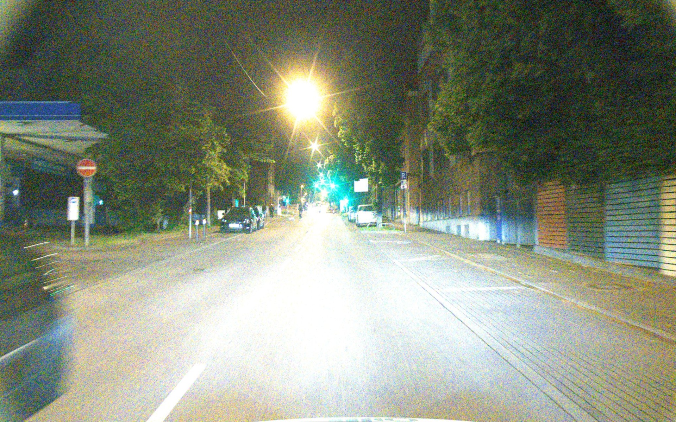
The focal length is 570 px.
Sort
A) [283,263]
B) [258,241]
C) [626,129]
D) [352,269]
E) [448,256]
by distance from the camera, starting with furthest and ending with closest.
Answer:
1. [258,241]
2. [448,256]
3. [283,263]
4. [352,269]
5. [626,129]

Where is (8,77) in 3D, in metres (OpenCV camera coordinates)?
(-28.77, -10.64, 48.89)

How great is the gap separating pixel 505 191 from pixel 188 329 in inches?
708

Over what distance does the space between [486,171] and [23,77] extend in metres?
43.1

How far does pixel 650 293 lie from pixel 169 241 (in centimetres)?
1848

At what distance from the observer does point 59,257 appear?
494cm

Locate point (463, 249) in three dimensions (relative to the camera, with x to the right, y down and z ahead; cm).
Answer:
(387, 130, 1833)

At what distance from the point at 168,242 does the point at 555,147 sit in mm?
14584

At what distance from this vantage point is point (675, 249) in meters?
10.2

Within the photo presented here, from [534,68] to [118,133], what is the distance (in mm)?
20718

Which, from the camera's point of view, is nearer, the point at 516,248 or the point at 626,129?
the point at 626,129

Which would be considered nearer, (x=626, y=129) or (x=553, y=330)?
(x=553, y=330)

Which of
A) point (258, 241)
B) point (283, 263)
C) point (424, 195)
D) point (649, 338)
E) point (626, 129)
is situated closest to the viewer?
point (649, 338)

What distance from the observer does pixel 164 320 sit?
7448 mm

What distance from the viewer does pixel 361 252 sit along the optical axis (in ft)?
61.1

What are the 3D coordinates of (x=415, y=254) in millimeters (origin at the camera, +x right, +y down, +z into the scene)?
(2223, 1377, 17568)

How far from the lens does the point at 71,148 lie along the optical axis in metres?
33.4

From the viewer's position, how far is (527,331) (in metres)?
6.96

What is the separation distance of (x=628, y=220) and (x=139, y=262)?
11.8m

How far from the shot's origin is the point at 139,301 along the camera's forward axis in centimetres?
909

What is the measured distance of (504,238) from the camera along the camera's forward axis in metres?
20.6

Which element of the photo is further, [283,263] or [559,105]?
[559,105]

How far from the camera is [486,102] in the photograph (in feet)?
46.9
